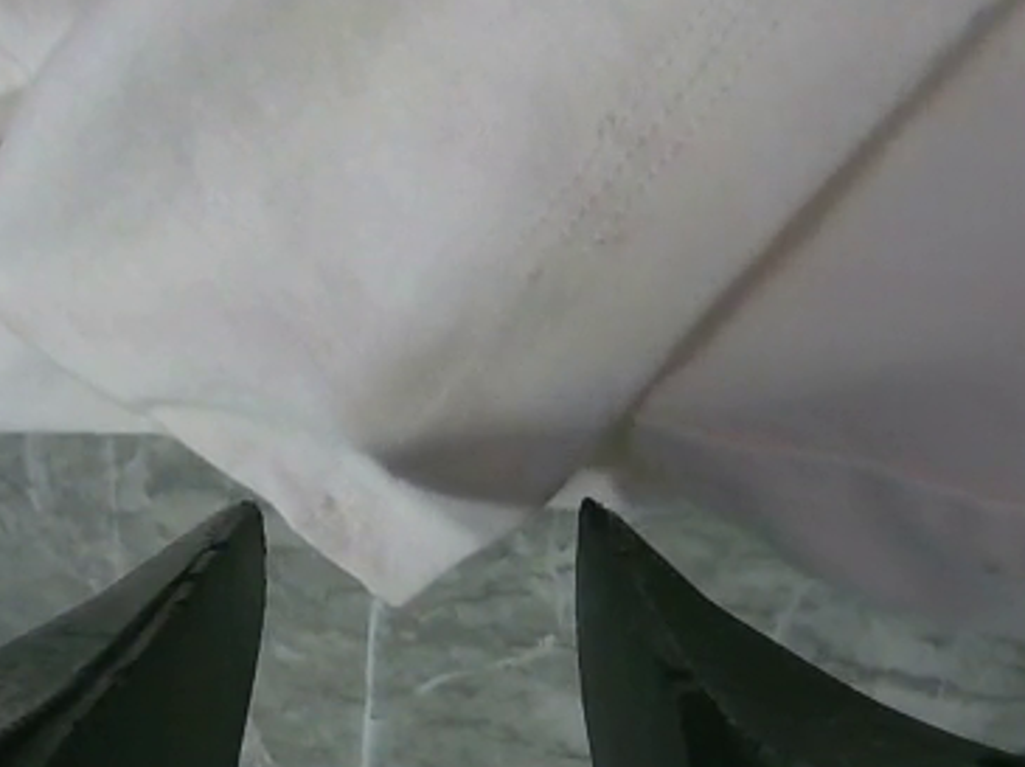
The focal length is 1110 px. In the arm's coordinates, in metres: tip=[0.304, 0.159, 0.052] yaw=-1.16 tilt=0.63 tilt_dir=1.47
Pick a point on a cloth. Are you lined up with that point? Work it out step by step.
Cloth: at (798, 130)
Going straight down, the gripper lands at: (482, 466)
Gap right in the picture ≈ 0.033 m
Gap up in the picture ≈ 0.052 m
Picture right, in the arm's axes = (cos(yaw), sin(yaw)) = (cos(-1.16), sin(-1.16)) = (0.399, -0.917)
Picture up, in the arm's axes = (-sin(yaw), cos(yaw)) = (0.917, 0.399)
Move = gap right * picture right + gap up * picture up = 0.033 * (0.399, -0.917) + 0.052 * (0.917, 0.399) = (0.061, -0.010) m
New position = tip + move = (0.304, 0.159) + (0.061, -0.010) = (0.365, 0.149) m
Distance to move = sqrt(0.061^2 + (-0.010)^2) = 0.062 m
Lined up (within 0.02 m)? 0.062 >= 0.02, so no
